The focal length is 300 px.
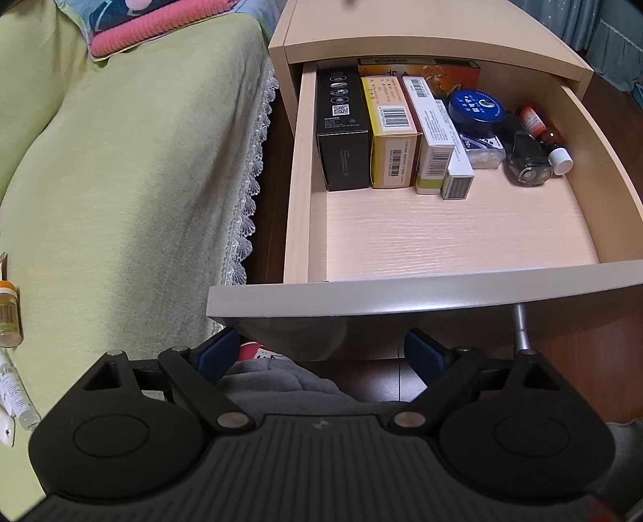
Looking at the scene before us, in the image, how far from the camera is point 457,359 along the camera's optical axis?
9.9cm

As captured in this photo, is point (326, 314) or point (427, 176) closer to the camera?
point (326, 314)

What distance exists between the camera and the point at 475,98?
275 millimetres

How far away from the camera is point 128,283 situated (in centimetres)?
27.6

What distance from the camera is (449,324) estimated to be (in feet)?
0.444

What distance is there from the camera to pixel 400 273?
10.59 inches

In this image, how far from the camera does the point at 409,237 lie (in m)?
0.281

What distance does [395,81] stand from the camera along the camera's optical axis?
27.4cm

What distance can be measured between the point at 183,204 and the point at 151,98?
0.209 metres

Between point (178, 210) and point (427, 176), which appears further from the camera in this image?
point (178, 210)

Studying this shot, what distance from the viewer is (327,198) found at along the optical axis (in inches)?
12.14

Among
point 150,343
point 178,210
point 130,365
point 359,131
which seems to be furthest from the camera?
point 178,210

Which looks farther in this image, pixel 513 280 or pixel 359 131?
pixel 359 131

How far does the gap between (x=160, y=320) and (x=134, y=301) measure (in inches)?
1.95

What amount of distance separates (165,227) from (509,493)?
0.387m

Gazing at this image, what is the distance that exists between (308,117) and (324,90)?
0.052 meters

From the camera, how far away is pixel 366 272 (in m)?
0.273

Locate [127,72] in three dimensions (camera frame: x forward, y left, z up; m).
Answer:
(0.457, 0.441, 0.438)

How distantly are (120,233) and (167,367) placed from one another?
0.276 meters

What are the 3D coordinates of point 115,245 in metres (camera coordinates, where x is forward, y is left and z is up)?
(0.275, 0.232, 0.028)

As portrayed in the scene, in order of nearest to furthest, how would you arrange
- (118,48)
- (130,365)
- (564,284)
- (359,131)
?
(130,365) → (564,284) → (359,131) → (118,48)

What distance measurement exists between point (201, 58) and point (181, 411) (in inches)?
22.83

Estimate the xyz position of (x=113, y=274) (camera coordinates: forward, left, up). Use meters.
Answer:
(0.264, 0.224, -0.004)
